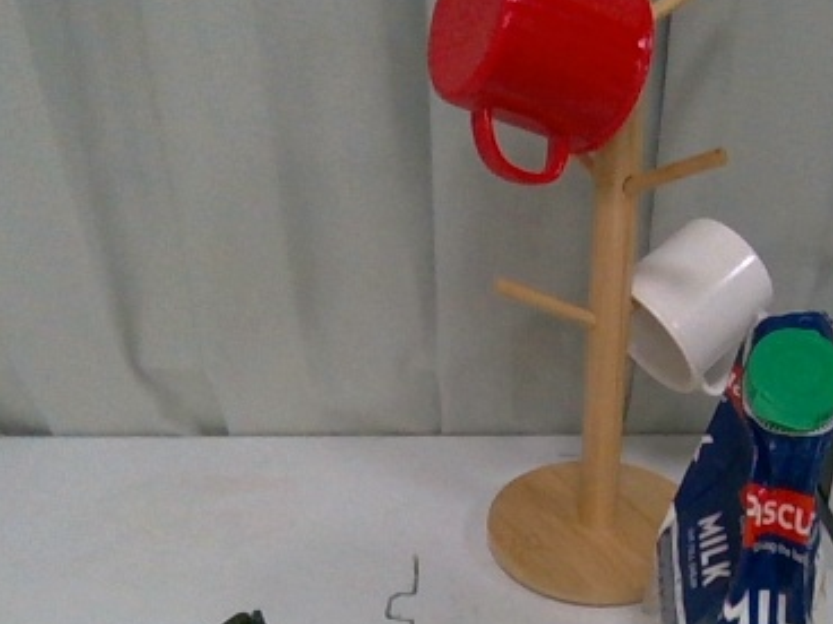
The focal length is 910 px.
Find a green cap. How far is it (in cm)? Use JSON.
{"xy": [795, 383], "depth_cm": 26.6}
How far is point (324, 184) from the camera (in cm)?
49.5
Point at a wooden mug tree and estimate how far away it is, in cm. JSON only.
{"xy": [573, 525], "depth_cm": 51.6}
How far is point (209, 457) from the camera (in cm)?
60.0
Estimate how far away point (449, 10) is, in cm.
35.8
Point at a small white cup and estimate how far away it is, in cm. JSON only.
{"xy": [700, 288], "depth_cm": 45.0}
